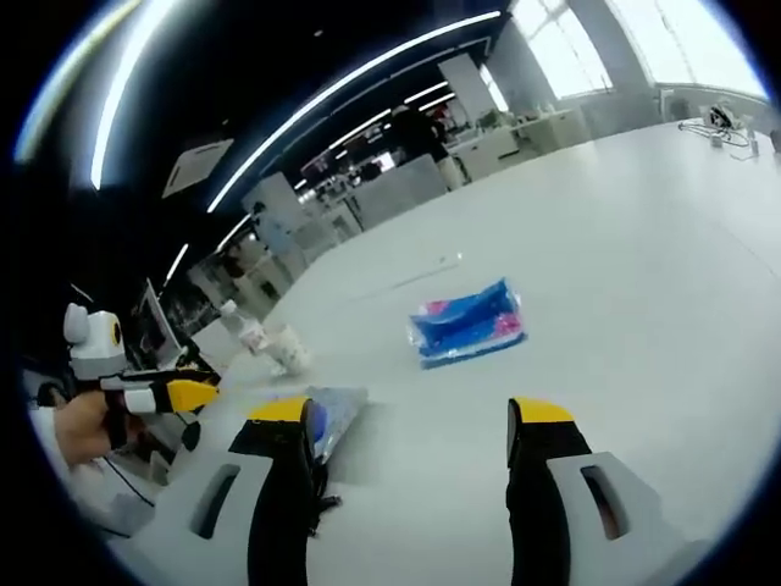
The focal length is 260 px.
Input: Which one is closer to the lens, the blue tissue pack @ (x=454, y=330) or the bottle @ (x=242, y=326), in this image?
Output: The blue tissue pack is closer.
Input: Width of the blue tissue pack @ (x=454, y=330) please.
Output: It's about 14 cm across.
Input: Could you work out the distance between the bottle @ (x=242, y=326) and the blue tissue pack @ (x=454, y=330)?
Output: Best guess: 38 cm.
